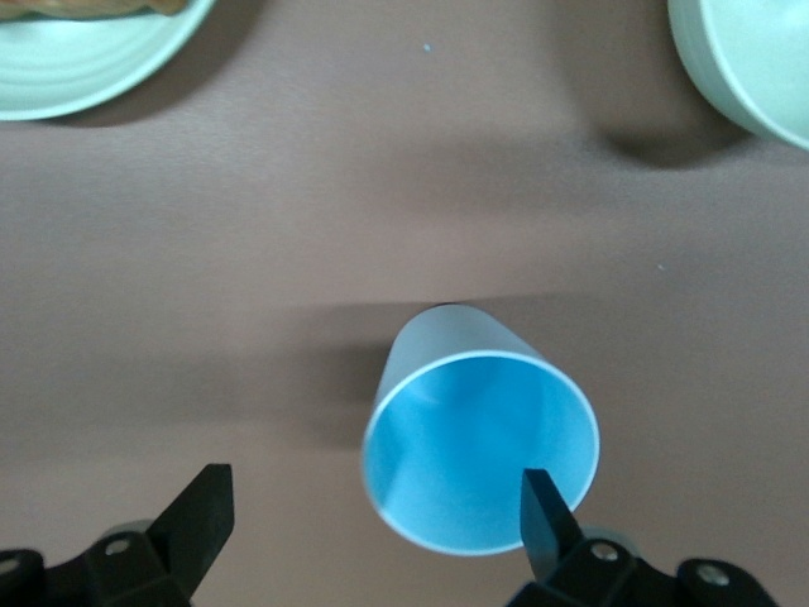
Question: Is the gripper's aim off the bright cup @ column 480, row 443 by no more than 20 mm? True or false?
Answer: false

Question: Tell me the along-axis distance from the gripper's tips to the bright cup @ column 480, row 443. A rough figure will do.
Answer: 53 mm

